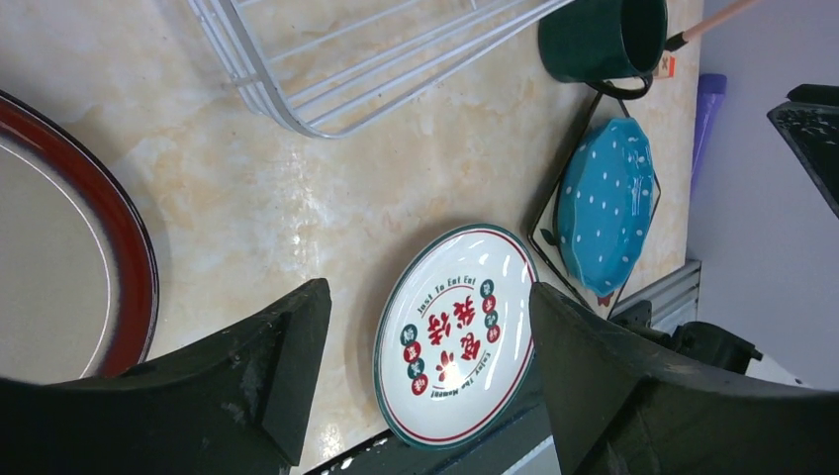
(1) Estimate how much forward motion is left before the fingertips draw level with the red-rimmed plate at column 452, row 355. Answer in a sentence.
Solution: The fingertips would draw even with the red-rimmed plate at column 452, row 355 after a forward move of 3.4 inches.
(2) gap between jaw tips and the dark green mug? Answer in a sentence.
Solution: The gap between the jaw tips and the dark green mug is about 12.5 inches.
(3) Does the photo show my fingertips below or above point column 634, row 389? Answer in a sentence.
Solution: In the photo, the fingertips are above point column 634, row 389.
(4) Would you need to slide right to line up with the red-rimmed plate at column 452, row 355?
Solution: yes
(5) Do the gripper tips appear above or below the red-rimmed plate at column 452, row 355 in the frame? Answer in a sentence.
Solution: The gripper tips appear above the red-rimmed plate at column 452, row 355 in the frame.
